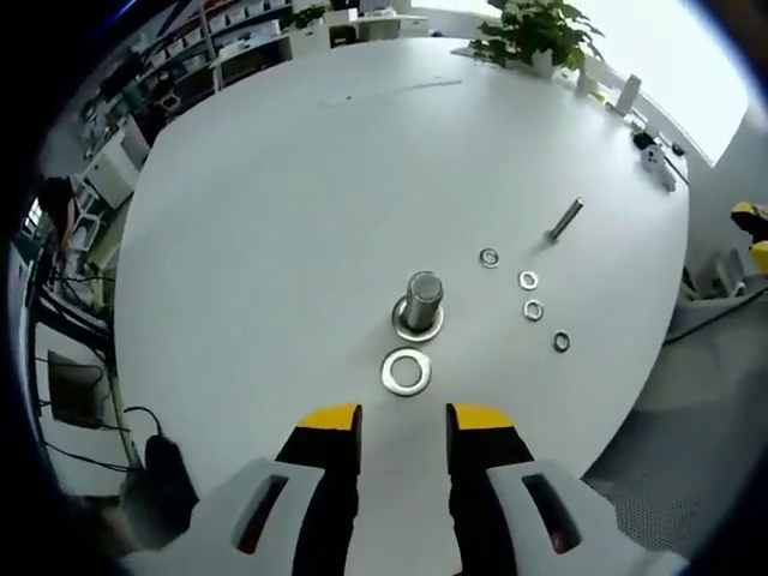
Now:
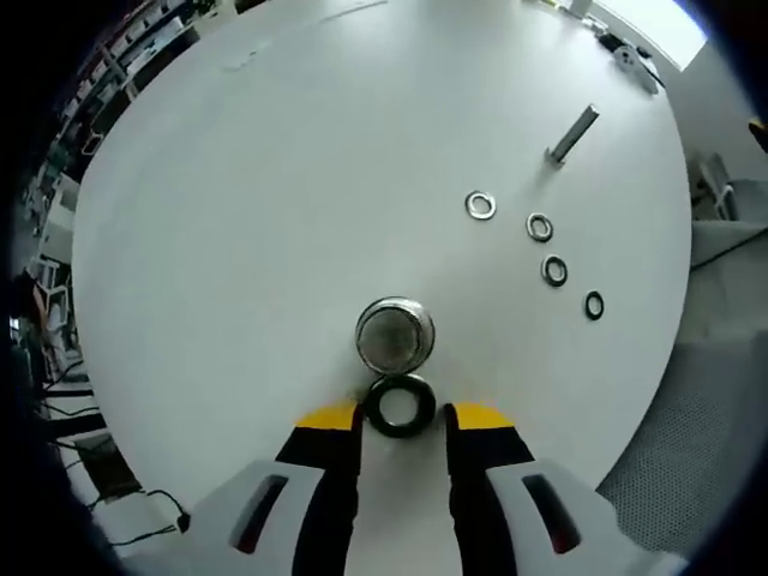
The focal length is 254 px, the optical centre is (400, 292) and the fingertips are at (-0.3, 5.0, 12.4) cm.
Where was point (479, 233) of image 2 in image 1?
[485, 275]
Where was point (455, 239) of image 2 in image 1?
[468, 276]
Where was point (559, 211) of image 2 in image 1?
[547, 274]
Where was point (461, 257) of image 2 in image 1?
[469, 287]
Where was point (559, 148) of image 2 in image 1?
[556, 229]
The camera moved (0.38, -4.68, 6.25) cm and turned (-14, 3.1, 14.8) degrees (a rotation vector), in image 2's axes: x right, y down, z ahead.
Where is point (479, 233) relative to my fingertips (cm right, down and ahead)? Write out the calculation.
Same point in image 1: (485, 275)
Lens distortion: small
Without the rotation = (485, 275) rotated by (14, -3.1, -14.8) degrees = (459, 191)
Shift in y = 191 - 233 = -42 px
Pixels from centre = 191 - 292 = -101 px
Depth = (focal length * move down - pixels from centre * move ahead) / shift = (254 * (-4.68) - (-101) * 6.25) / (-42) = (-1188.72 - (-631.25)) / (-42) = -557.47 / (-42) = 13.3 cm
Right of the camera: about 4.4 cm
Down from the camera: about -3.3 cm
Offset = (right, down, depth) - fingertips = (4.4, -3.3, 13.3) - (-0.3, 5.0, 12.4) = (4.7, -8.3, 0.9) cm
Would the fingertips close on that exact spot? no
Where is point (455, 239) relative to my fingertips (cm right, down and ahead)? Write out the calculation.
Same point in image 1: (468, 276)
Lens distortion: small
Without the rotation = (468, 276) rotated by (14, -3.1, -14.8) degrees = (442, 197)
Shift in y = 197 - 239 = -42 px
Pixels from centre = 197 - 292 = -95 px
Depth = (focal length * move down - pixels from centre * move ahead) / shift = (254 * (-4.68) - (-95) * 6.25) / (-42) = (-1188.72 - (-593.75)) / (-42) = -594.97 / (-42) = 14.2 cm
Right of the camera: about 3.2 cm
Down from the camera: about -3.1 cm
Offset = (right, down, depth) - fingertips = (3.2, -3.1, 14.2) - (-0.3, 5.0, 12.4) = (3.5, -8.1, 1.8) cm
Would the fingertips close on that exact spot? no
